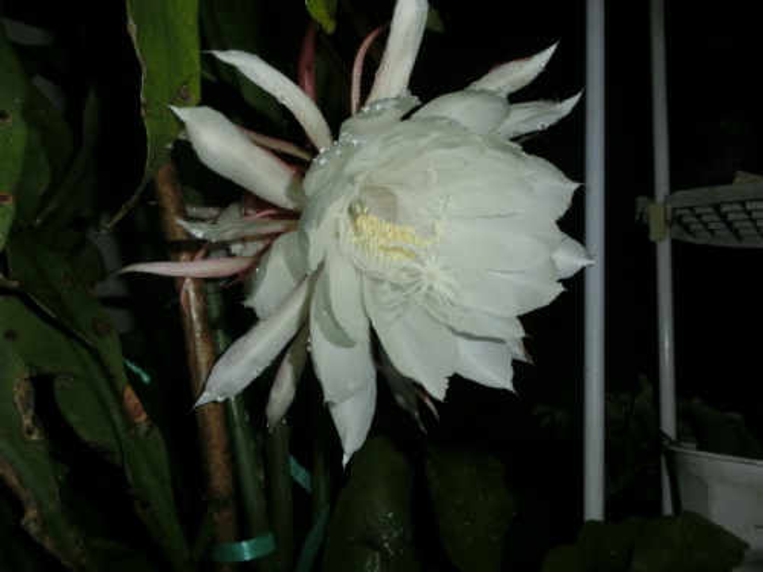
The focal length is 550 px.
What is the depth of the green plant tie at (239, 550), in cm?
42.0
